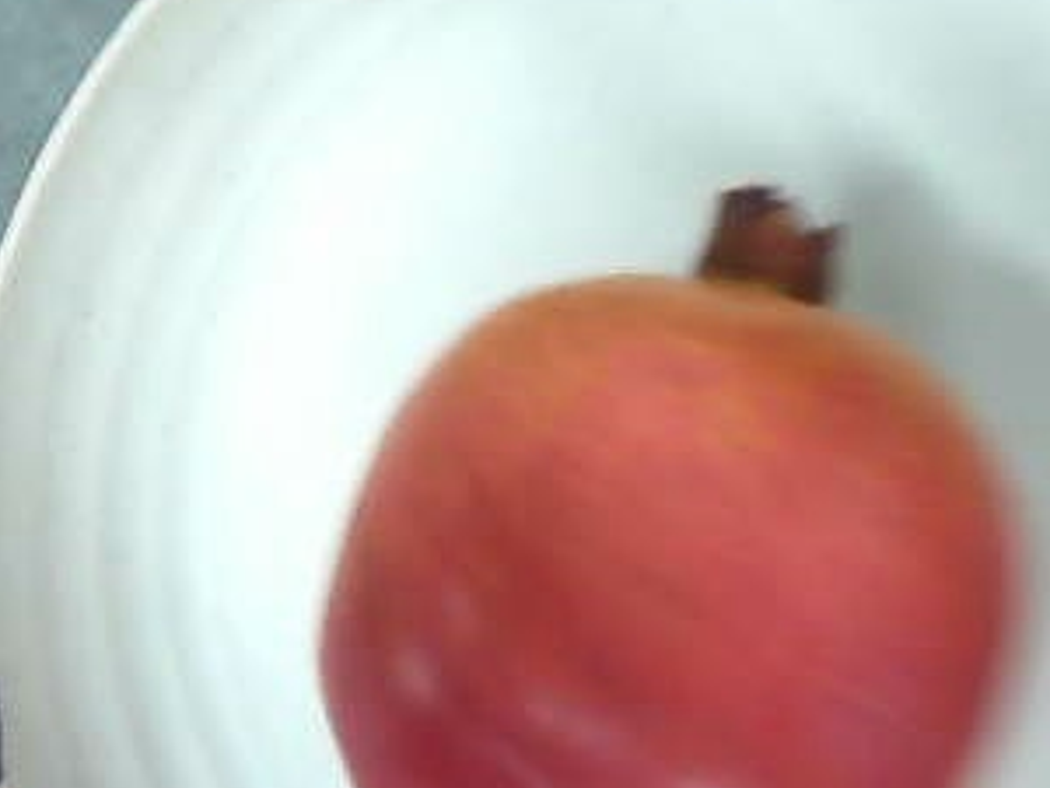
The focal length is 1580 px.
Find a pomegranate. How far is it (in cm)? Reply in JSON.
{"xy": [673, 593], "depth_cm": 14.5}
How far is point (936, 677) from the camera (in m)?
0.15
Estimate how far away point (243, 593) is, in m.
0.23
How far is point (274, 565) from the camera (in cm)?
23.6
